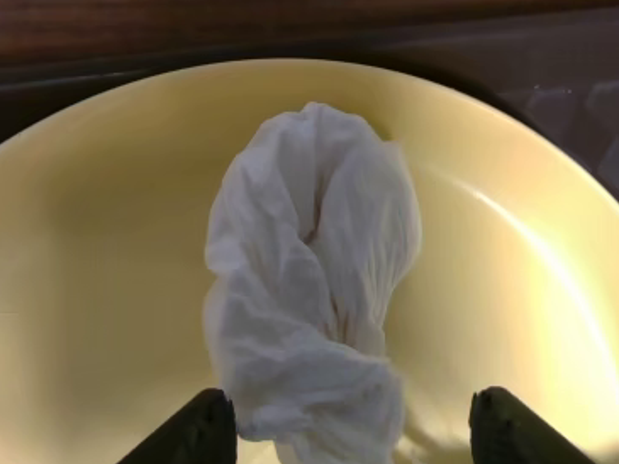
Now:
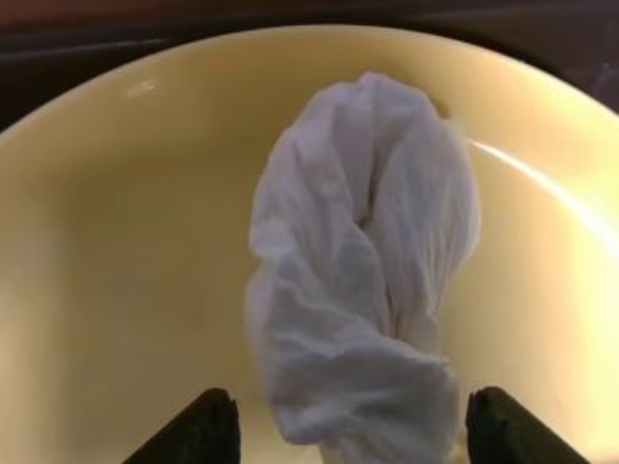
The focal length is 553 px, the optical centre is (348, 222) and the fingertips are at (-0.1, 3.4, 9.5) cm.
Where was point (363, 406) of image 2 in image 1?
[312, 405]
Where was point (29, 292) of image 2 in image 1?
[20, 290]
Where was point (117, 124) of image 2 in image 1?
[86, 151]
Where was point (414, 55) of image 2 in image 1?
[358, 83]
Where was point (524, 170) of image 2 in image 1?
[462, 185]
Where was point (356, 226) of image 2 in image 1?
[302, 242]
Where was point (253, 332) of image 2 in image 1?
[210, 338]
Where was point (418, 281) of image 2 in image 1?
[360, 291]
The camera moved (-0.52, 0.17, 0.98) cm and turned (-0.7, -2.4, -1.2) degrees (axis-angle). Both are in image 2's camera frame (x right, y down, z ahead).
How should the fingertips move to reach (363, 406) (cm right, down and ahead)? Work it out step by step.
Match in image 1: (312, 405)
Lens distortion: small
Without the rotation = (312, 405) rotated by (0.7, 2.4, 1.2) degrees = (332, 397)
Shift in x = 332 - 363 = -31 px
Pixels from centre = 332 - 348 = -16 px
Depth = (focal length * move right - pixels from centre * move ahead) / shift = (553 * (-0.52) - (-16) * 0.98) / (-31) = (-287.56 - (-15.68)) / (-31) = -271.88 / (-31) = 8.8 cm
Right of the camera = (x - centre x) * depth / focal length = (363 - 348) * 8.8 / 553 = 0.2 cm
Down from the camera = (y - centre y) * depth / focal length = (406 - 222) * 8.8 / 553 = 2.9 cm
From the fingertips = (right, down, depth) - fingertips = (0.2, 2.9, 8.8) - (-0.1, 3.4, 9.5) = (0.3, -0.5, -0.7) cm
Would the fingertips close on that exact spot? yes
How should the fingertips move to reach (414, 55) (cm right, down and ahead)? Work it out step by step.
Match in image 1: (358, 83)
Lens distortion: small
Without the rotation = (358, 83) rotated by (0.7, 2.4, 1.2) degrees = (384, 76)
Shift in x = 384 - 414 = -30 px
Pixels from centre = 384 - 348 = 36 px
Depth = (focal length * move right - pixels from centre * move ahead) / shift = (553 * (-0.52) - 36 * 0.98) / (-30) = (-287.56 - 35.28) / (-30) = -322.84 / (-30) = 10.8 cm
Right of the camera = (x - centre x) * depth / focal length = (414 - 348) * 10.8 / 553 = 1.3 cm
Down from the camera = (y - centre y) * depth / focal length = (55 - 222) * 10.8 / 553 = -3.3 cm
From the fingertips = (right, down, depth) - fingertips = (1.3, -3.3, 10.8) - (-0.1, 3.4, 9.5) = (1.4, -6.7, 1.3) cm
Would the fingertips close on that exact spot? no
